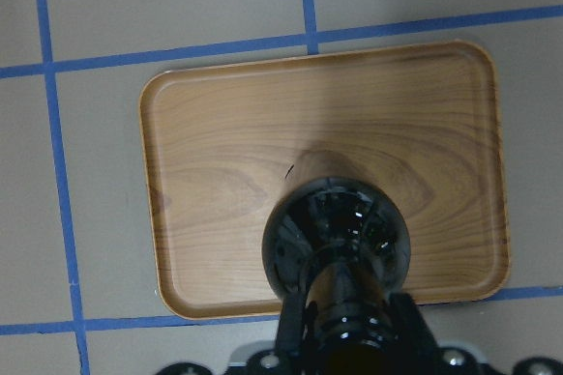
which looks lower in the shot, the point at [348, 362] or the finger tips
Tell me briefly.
The point at [348, 362] is lower in the shot.

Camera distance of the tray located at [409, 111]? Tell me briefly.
39.0 centimetres or so.

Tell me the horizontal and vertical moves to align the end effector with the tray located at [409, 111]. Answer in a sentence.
You'd go 7.2 centimetres right and 7.6 centimetres up.

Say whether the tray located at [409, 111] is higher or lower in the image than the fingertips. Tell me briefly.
In the image, the tray located at [409, 111] appears higher than the fingertips.

